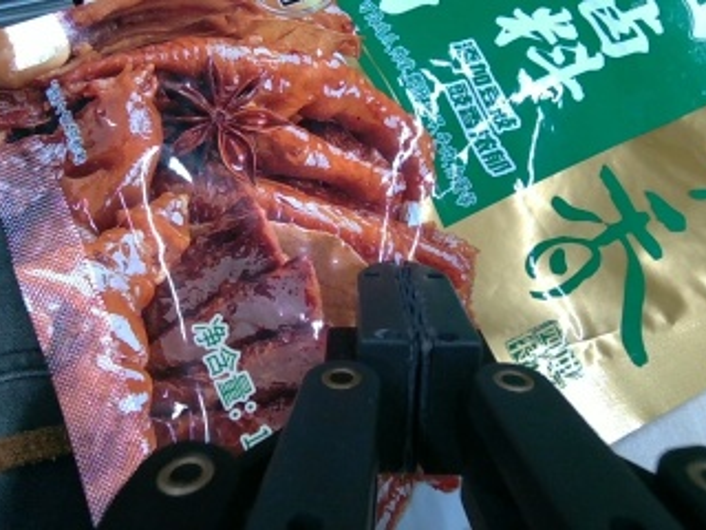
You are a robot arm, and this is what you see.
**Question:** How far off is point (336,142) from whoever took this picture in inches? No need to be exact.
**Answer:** It's about 5 in away.

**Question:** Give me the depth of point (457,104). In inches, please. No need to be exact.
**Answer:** 5 in or so.

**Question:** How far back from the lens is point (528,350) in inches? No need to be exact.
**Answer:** 4 in from the camera.

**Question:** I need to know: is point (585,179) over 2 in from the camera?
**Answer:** Yes

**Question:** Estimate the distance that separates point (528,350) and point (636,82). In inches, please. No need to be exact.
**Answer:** My estimate is 3 in.

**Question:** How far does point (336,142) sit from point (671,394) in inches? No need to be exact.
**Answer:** It's about 4 in.

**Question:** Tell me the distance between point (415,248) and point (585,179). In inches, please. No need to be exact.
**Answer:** Looks like 2 in.

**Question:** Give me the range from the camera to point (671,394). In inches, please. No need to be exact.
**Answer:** It's about 4 in away.

